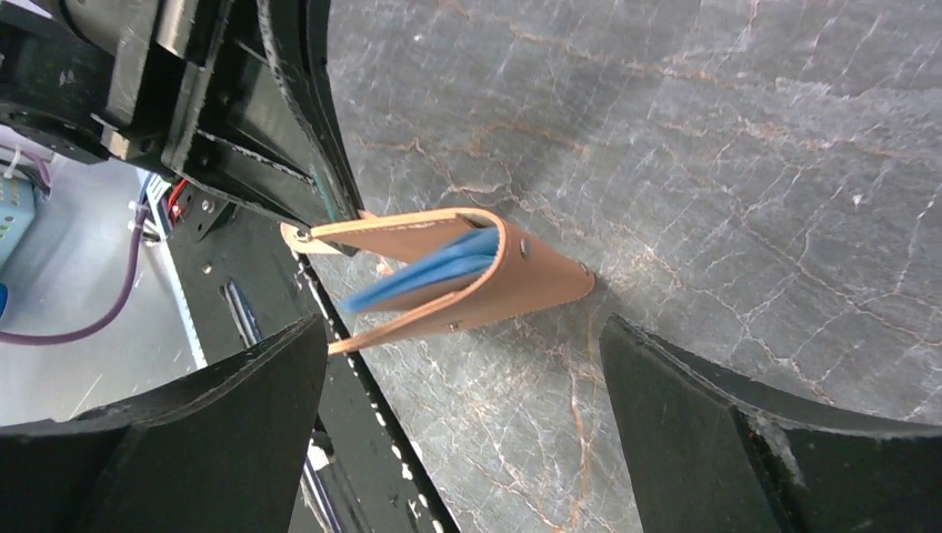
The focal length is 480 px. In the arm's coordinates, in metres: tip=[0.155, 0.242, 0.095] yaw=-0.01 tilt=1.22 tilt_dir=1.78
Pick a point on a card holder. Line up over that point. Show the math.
Card holder: at (534, 280)
Going straight down, the gripper lands at: (463, 322)
Error right in the image ≈ 0.017 m
Error up in the image ≈ 0.015 m
Image right, in the arm's axes = (cos(yaw), sin(yaw)) = (cos(-0.01), sin(-0.01)) = (1.000, -0.010)
Image up, in the arm's axes = (-sin(yaw), cos(yaw)) = (0.010, 1.000)
Move = error right · image right + error up · image up = 0.017 · (1.000, -0.010) + 0.015 · (0.010, 1.000) = (0.017, 0.015) m
Target = tip + move = (0.155, 0.242) + (0.017, 0.015) = (0.172, 0.257) m
Distance to move = √(0.017² + 0.015²) = 0.023 m
Lined up already (within 0.02 m)? 0.023 ≥ 0.02, so no
